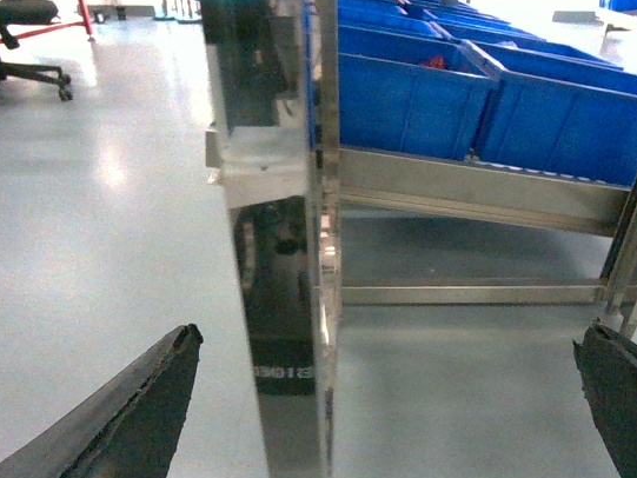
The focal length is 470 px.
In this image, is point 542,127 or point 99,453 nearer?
point 99,453

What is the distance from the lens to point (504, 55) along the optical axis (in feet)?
3.620

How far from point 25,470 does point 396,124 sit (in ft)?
2.775

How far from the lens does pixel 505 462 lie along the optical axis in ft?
2.238

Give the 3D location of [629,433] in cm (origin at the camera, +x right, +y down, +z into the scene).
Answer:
(5.6, 3.5, 8.2)

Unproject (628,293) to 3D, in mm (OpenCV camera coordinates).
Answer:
(581, 103, 858)

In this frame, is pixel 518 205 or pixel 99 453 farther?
pixel 518 205

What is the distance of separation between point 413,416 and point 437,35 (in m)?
0.976

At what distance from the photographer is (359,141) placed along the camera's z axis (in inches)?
34.70

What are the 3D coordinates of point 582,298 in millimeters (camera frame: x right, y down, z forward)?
(535, 121, 934)

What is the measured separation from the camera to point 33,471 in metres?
0.067

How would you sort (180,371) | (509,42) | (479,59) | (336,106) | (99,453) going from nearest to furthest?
(99,453) < (180,371) < (336,106) < (479,59) < (509,42)

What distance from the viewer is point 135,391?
0.081 m

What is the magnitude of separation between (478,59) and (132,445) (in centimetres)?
99.4

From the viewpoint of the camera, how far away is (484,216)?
89.8cm

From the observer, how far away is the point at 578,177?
0.900 metres

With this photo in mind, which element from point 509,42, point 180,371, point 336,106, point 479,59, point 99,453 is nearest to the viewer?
point 99,453

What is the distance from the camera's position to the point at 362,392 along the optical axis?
798 millimetres

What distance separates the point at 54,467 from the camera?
0.221 feet

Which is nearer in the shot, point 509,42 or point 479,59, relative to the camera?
point 479,59

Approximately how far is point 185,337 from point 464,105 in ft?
2.708

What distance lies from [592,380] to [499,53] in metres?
1.179

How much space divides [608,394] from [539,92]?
850mm
